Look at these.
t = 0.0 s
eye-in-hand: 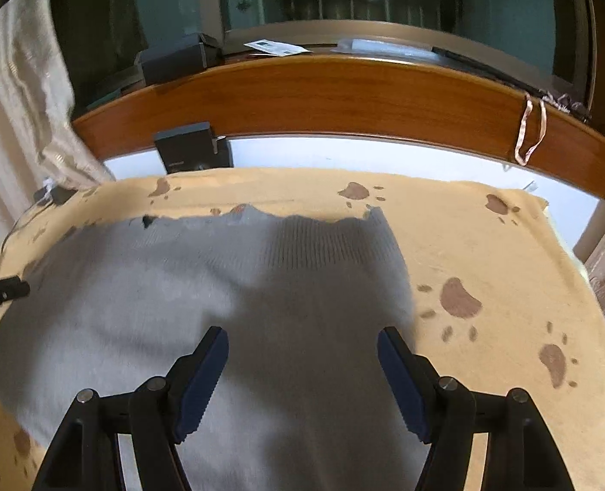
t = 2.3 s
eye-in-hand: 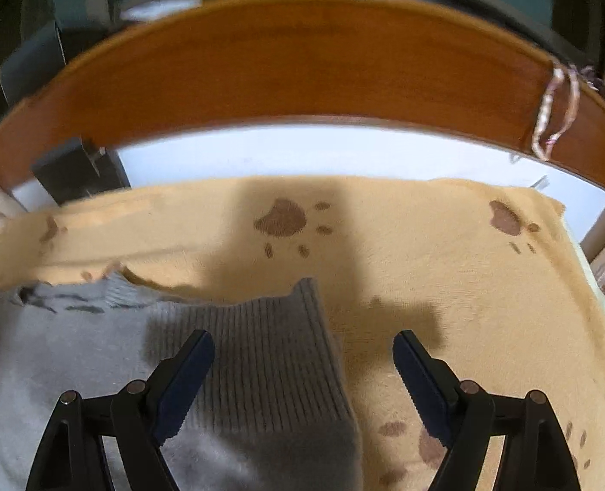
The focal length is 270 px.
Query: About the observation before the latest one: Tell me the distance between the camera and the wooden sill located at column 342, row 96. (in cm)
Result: Approx. 29.9 cm.
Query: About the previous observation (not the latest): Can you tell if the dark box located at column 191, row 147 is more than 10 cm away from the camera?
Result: Yes.
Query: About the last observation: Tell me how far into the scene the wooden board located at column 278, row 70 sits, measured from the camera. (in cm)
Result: Approx. 16.7 cm.
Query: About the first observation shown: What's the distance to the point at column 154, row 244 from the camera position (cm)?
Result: Approx. 26.0 cm.
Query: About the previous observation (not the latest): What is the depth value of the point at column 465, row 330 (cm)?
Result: Approx. 17.5 cm.
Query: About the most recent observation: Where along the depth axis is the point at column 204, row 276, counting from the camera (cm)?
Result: Approx. 16.7 cm.
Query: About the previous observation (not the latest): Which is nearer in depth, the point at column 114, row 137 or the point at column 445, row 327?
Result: The point at column 445, row 327.
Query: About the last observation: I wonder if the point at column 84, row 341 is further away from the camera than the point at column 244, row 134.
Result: No.
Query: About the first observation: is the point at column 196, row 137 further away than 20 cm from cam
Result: Yes.
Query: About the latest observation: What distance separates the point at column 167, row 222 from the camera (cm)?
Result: Approx. 20.3 cm.
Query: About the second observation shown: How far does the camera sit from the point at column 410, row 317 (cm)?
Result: Approx. 14.3 cm.
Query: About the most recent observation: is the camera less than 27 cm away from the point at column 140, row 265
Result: Yes.
